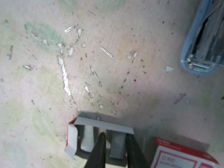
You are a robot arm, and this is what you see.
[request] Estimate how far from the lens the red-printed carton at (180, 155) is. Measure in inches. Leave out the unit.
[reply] 3.4
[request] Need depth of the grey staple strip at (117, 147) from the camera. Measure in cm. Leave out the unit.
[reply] 9.0
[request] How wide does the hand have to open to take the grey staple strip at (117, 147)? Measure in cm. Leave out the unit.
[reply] 1.2
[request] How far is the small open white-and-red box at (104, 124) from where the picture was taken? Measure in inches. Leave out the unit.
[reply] 3.7
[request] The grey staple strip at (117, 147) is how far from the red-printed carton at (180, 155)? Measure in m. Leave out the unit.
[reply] 0.050
